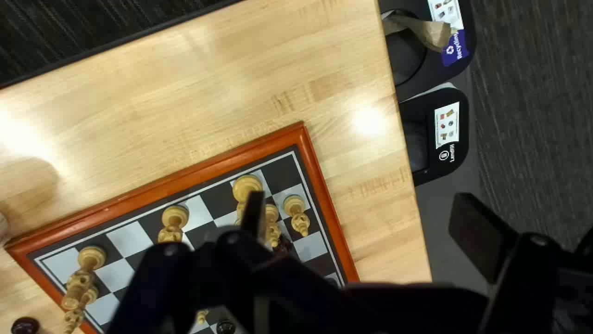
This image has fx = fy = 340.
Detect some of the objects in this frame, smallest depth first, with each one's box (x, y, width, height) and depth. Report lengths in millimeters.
1. beige chess piece: [61, 246, 45, 88]; 351 mm
2. beige chess piece: [158, 206, 31, 37]; 397 mm
3. chess board: [7, 123, 351, 211]; 413 mm
4. beige chess piece: [283, 195, 27, 42]; 425 mm
5. brown paper: [383, 14, 74, 38]; 835 mm

